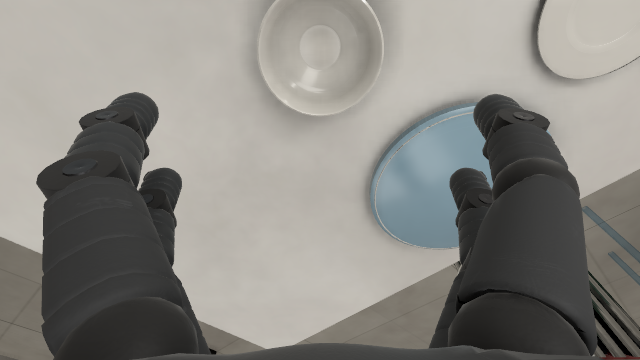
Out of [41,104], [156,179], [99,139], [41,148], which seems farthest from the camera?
[41,148]

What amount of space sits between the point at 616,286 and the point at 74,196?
8.975 feet

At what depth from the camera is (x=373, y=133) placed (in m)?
0.376

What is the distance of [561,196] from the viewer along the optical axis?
6.4 cm

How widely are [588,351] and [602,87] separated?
44.3 centimetres

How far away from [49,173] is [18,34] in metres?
0.372

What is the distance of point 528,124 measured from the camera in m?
0.095

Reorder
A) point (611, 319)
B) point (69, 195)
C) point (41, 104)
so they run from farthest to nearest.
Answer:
point (611, 319) > point (41, 104) > point (69, 195)

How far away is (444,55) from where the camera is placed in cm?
32.2

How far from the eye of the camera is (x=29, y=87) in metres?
0.336

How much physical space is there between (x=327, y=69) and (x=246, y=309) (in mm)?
513

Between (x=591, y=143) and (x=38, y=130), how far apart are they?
71.3cm

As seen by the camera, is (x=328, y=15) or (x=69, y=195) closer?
(x=69, y=195)

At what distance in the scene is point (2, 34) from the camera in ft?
0.996

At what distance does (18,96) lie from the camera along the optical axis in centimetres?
34.2

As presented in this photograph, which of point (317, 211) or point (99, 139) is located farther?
point (317, 211)

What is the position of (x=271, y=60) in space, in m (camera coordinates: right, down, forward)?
(-0.049, -0.121, 0.298)

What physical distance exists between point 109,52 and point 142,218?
1.134 ft

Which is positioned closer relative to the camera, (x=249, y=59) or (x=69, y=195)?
(x=69, y=195)

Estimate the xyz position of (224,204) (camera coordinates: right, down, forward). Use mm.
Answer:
(-144, 37, 443)

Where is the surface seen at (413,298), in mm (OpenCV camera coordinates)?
(610, 774, 1916)

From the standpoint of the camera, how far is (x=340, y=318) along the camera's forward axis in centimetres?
63.7

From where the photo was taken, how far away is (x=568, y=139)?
38.5 centimetres
